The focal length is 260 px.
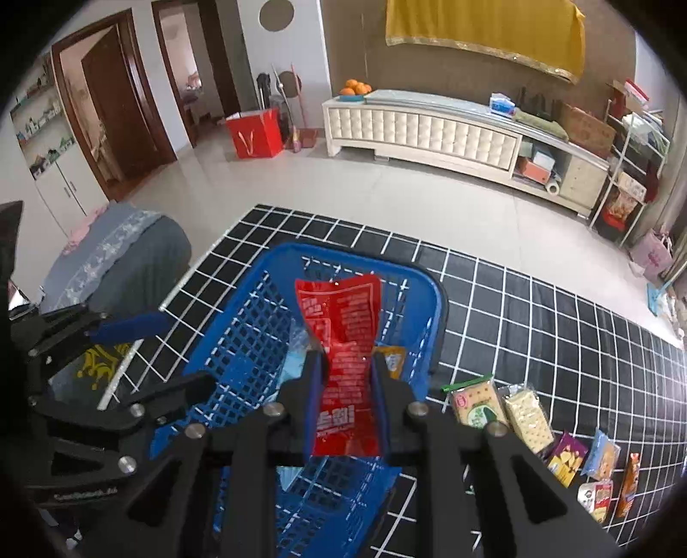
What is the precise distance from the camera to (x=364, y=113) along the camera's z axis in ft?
4.055

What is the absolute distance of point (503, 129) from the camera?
0.965m

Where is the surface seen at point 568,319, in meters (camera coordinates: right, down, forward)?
(0.350, 0.045, 0.299)

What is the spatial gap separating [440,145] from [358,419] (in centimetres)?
149.6

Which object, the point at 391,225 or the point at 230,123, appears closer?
the point at 391,225

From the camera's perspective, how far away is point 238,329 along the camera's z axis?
0.747ft

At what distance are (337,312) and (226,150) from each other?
8.161ft

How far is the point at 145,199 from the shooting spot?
5.526 ft

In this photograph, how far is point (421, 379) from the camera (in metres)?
0.164

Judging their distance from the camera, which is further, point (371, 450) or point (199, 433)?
point (371, 450)

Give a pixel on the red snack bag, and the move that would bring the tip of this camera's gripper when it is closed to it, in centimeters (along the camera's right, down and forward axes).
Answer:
(343,344), offset (-0.2, -1.3, -1.1)

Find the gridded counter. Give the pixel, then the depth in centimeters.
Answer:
[558, 309], 31.3 centimeters

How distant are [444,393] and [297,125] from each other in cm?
208.6

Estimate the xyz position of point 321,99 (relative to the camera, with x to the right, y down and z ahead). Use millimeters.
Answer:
(-168, -1400, 1543)

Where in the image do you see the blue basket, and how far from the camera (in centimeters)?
(240, 344), 23.9 centimeters

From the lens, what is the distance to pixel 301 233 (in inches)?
17.87

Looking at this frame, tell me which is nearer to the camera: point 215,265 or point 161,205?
point 215,265

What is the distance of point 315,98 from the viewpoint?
1539 millimetres

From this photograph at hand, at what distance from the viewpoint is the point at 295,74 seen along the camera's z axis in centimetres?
137.6

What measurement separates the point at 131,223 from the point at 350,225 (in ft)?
2.312
